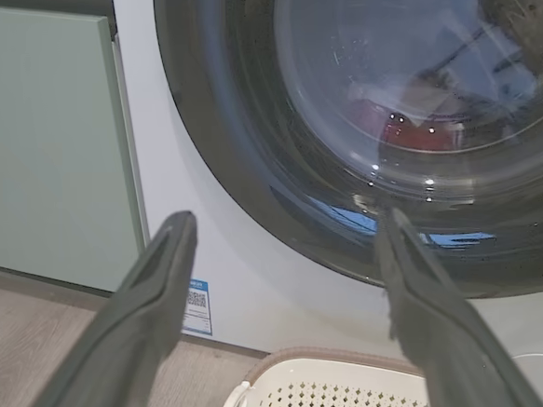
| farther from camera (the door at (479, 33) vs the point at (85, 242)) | the point at (85, 242) |
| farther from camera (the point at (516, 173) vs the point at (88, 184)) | the point at (88, 184) |
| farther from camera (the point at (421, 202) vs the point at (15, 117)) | the point at (15, 117) |
